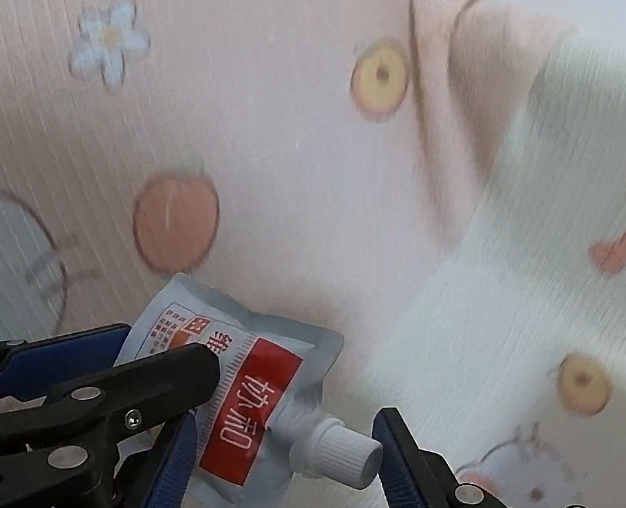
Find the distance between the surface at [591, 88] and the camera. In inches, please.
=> It's 7.3 inches away.
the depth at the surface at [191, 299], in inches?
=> Estimated at 5.2 inches.
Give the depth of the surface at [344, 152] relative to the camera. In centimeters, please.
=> 23.4 centimeters from the camera.
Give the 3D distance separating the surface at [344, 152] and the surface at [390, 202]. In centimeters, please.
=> About 4.1 centimeters.
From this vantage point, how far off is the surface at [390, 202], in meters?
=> I'd estimate 0.242 meters.
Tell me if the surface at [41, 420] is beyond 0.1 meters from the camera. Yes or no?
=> no
